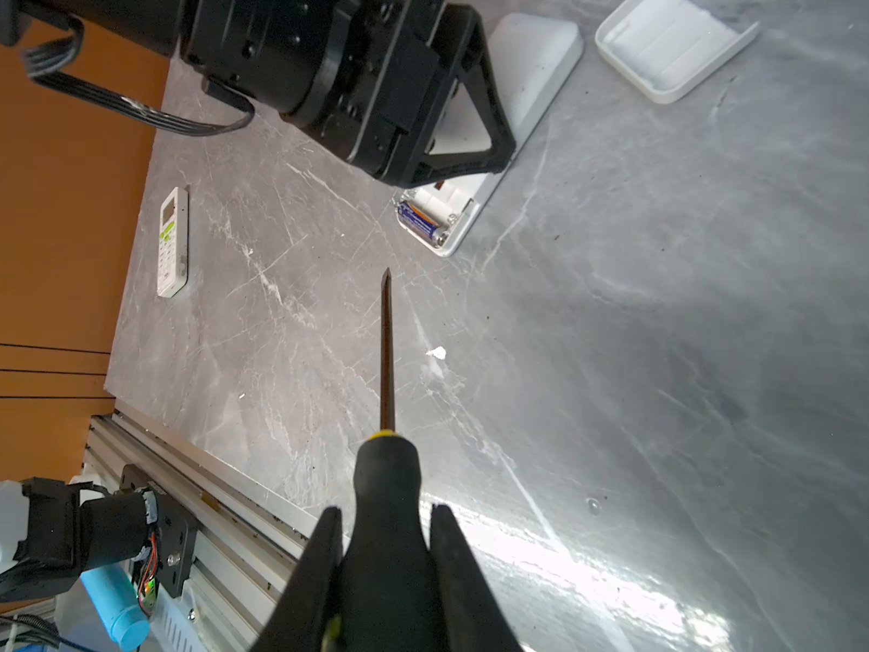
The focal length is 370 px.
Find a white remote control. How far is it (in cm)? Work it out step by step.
Location: (171, 277)
Edge pixels: (171, 296), (174, 187)
Span in pixels = sqrt((174 - 171)^2 + (296 - 187)^2) = 109 px
True span ≈ 14.6 cm
Distance from the camera = focal length * true span / span in pixels = 370 * 14.6 / 109 = 49.6 cm
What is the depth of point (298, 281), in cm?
32.4
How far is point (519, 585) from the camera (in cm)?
17.6
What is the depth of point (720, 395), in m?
0.14
